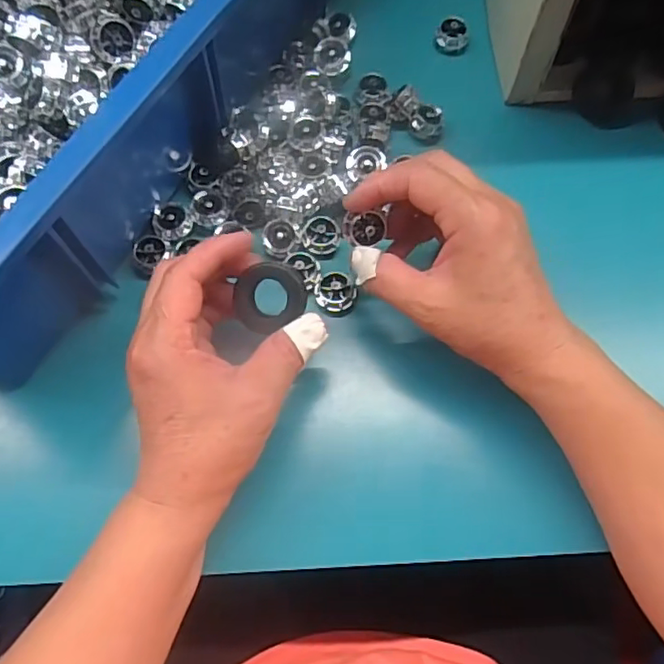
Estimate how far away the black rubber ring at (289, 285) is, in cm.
31.1
